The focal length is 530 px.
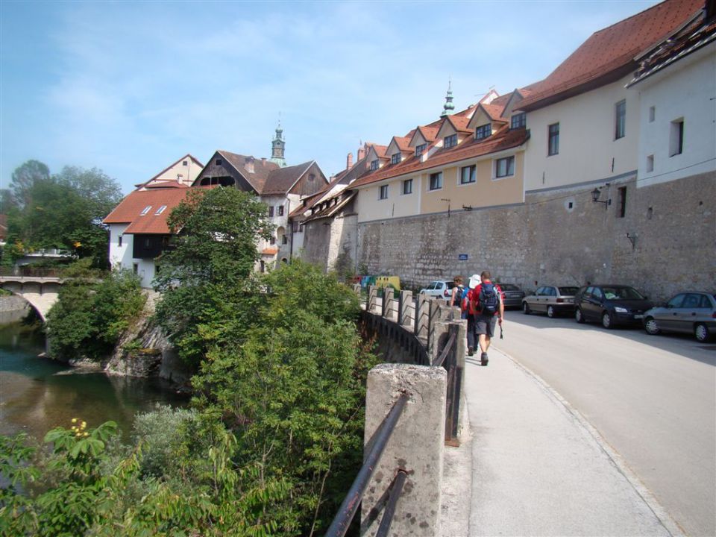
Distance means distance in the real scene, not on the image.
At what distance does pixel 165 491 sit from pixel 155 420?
10877 mm

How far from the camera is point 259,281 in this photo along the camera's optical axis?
27.1m

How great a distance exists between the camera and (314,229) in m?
46.4

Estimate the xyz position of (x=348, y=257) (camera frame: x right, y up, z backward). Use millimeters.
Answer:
(-749, 869, -42656)

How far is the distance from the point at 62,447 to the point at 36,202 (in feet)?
219

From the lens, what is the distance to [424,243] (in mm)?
34375

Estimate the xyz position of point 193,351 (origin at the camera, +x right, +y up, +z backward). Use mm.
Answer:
(-7907, -3998, -25516)

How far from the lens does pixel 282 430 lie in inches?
313

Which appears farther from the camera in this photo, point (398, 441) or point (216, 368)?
point (216, 368)

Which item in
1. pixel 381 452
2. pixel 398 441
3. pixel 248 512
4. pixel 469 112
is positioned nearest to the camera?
pixel 381 452

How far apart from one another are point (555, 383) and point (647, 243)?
41.5 ft

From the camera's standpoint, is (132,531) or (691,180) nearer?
(132,531)

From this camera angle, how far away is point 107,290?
34750mm

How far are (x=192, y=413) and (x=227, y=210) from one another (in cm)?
1780

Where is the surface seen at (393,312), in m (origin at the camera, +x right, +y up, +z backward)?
(1.08, -1.36, -16.22)

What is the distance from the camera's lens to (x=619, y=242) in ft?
68.5

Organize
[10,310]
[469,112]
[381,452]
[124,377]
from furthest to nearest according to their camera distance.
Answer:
[10,310] > [469,112] > [124,377] > [381,452]

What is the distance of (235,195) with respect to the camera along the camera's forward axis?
30.6 metres

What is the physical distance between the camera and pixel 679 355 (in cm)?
1209

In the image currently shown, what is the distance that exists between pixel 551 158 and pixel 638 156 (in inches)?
202

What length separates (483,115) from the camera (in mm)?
30750

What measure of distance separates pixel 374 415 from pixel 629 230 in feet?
67.0

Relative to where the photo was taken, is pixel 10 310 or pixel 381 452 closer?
pixel 381 452
